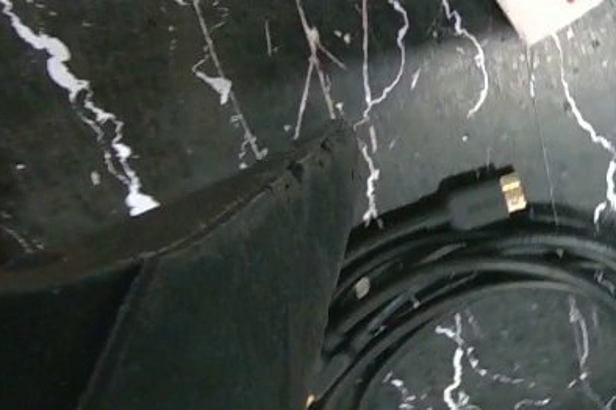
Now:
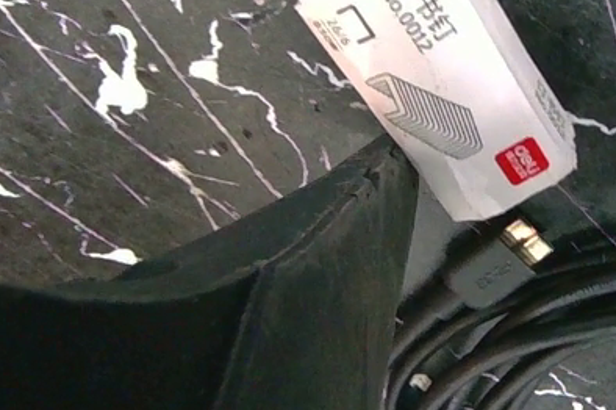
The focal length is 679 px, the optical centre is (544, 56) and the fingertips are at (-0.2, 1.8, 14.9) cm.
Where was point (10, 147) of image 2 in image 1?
out of view
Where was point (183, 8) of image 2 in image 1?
out of view
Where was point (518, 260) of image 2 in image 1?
[503, 202]
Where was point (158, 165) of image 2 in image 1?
[302, 29]
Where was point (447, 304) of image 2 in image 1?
[438, 218]
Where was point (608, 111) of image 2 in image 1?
[600, 123]
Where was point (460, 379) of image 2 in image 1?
[400, 287]
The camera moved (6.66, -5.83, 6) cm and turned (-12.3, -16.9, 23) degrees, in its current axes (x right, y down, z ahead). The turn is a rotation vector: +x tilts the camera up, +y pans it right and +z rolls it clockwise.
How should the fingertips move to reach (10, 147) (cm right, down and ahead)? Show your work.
Same point in image 1: out of view, so can't triangulate
Depth by eye: about 14.3 cm
Right of the camera: about -11.4 cm
Down from the camera: about 2.0 cm
From the fingertips = (right, down, depth) - fingertips = (-11.4, 2.0, 14.3) - (-0.2, 1.8, 14.9) = (-11.2, 0.2, -0.6) cm
Would closing now pinch that exact spot? no
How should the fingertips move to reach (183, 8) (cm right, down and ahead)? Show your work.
Same point in image 1: out of view, so can't triangulate
Depth by eye: about 13.2 cm
Right of the camera = (x - centre x) * depth / focal length = (183 - 544) * 13.2 / 679 = -7.0 cm
Down from the camera = (y - centre y) * depth / focal length = (8 - 56) * 13.2 / 679 = -0.9 cm
From the fingertips = (right, down, depth) - fingertips = (-7.0, -0.9, 13.2) - (-0.2, 1.8, 14.9) = (-6.8, -2.7, -1.7) cm
Would closing now pinch that exact spot? no
